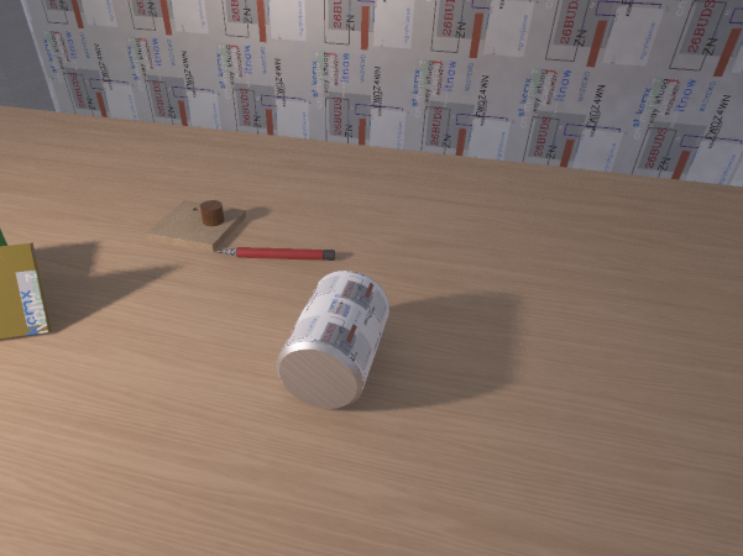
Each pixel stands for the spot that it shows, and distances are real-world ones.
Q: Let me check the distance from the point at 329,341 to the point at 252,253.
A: 254 mm
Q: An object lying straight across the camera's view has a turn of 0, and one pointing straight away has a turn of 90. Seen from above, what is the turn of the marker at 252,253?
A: 0°
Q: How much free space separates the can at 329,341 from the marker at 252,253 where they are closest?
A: 115 mm
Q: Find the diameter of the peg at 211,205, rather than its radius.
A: 27 mm
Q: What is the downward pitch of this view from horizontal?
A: 35°
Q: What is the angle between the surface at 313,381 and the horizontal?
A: 90°
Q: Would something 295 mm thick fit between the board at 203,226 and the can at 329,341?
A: no
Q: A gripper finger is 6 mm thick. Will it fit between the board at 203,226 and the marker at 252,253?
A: yes
